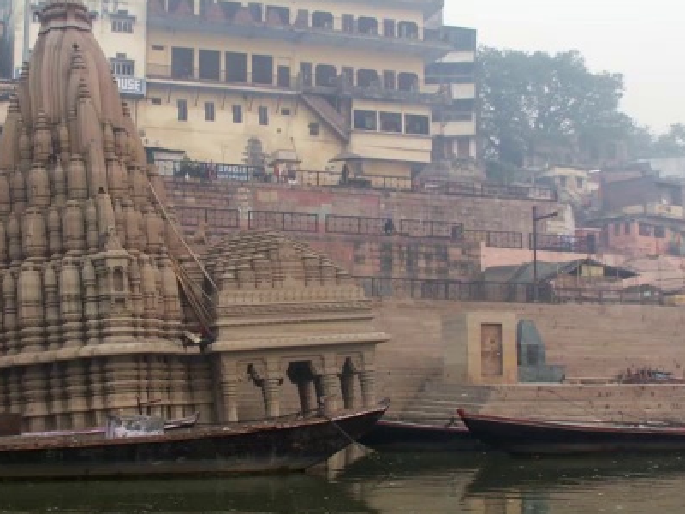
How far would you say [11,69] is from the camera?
4815cm

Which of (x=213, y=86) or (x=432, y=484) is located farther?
(x=213, y=86)

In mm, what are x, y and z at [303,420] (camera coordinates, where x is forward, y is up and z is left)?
(17311, -2504, 592)

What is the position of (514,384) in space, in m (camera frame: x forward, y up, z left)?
(25.51, -2.86, -3.86)

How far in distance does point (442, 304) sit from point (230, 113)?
58.6 ft

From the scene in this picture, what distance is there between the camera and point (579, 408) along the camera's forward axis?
2580 centimetres

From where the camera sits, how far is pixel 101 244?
19527 millimetres

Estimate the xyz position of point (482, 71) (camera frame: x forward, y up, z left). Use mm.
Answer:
(65355, 10748, -8066)

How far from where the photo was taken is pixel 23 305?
64.2ft

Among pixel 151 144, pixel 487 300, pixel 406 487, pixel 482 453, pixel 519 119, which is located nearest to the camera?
pixel 406 487

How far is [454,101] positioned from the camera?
57.4 meters

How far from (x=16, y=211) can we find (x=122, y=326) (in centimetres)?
362

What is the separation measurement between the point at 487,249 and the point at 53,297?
2312 cm

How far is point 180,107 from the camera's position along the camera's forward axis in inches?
1804

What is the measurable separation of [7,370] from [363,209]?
22320 millimetres

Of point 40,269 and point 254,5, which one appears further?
point 254,5

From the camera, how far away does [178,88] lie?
45696 millimetres

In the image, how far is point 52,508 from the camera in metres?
14.2

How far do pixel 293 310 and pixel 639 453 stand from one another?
294 inches

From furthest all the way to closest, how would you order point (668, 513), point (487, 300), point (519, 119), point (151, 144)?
point (519, 119) > point (151, 144) > point (487, 300) > point (668, 513)

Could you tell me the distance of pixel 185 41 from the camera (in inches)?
1864

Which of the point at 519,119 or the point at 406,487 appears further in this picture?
the point at 519,119

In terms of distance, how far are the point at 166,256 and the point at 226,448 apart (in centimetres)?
485
